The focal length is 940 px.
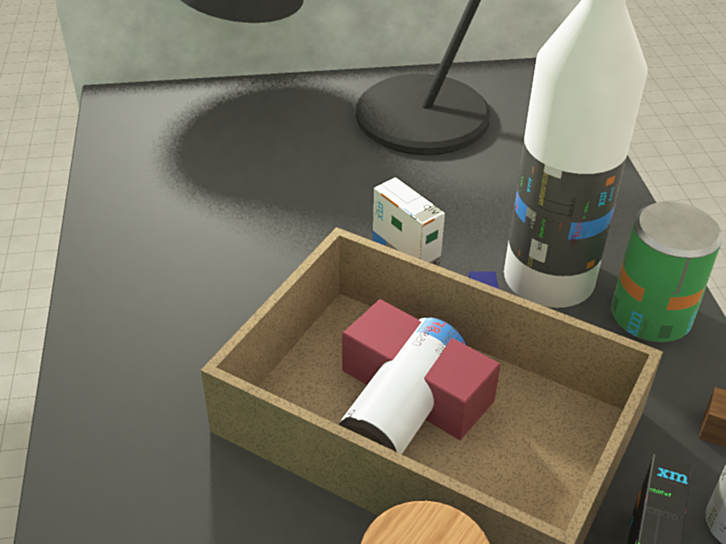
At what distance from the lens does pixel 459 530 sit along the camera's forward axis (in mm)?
578

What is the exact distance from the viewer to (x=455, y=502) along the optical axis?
646 millimetres

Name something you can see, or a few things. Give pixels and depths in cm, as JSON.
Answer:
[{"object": "can", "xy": [401, 389], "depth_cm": 72.9}]

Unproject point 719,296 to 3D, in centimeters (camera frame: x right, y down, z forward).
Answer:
(67.5, 4.7, 177.4)

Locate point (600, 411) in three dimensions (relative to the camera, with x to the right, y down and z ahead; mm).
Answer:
(199, 117, 783)

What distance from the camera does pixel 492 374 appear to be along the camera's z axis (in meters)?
0.75

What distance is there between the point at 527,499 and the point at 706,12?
2.29m

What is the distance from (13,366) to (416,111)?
3.019 feet

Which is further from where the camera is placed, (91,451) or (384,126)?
(384,126)

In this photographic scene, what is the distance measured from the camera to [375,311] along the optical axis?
2.620ft

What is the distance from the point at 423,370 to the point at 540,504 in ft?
0.45

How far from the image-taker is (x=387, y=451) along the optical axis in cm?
66.1

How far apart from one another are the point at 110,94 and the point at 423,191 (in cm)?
41.9

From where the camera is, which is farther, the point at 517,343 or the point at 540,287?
the point at 540,287

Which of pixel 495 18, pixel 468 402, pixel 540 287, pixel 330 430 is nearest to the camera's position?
pixel 330 430

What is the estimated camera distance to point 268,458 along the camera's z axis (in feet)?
2.44

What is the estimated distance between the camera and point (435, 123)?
3.528 ft

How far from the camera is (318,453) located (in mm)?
699
